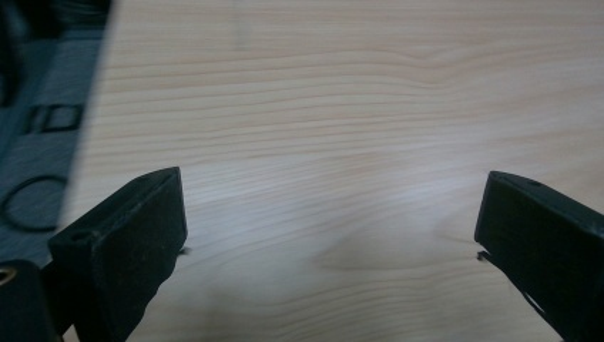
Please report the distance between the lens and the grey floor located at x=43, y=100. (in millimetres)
932 mm, roughly.
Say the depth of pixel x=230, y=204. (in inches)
5.4 in, roughly.
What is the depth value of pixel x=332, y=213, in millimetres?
Looks like 138 mm.
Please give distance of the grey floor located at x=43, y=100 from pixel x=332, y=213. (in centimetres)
~115.1 cm
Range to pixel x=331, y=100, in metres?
Looks like 0.179 m.
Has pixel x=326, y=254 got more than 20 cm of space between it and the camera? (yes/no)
No
